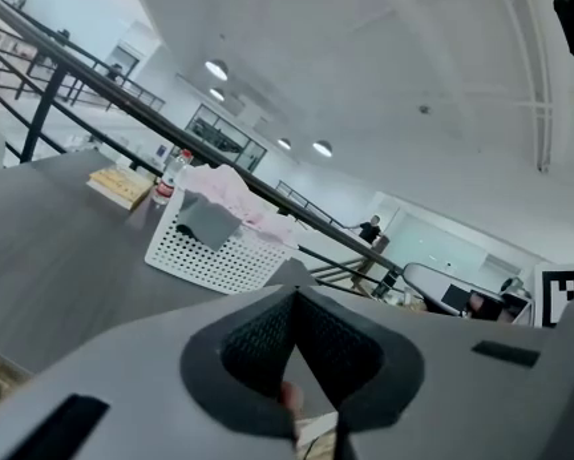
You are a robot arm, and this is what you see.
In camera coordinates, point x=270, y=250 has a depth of 20.2 inches.
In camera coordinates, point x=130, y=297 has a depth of 13.0 inches.
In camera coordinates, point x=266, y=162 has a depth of 235.1 inches.
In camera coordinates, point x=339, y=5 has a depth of 66.0 inches.
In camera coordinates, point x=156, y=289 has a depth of 15.4 inches.
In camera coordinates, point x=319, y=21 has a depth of 81.9 inches.
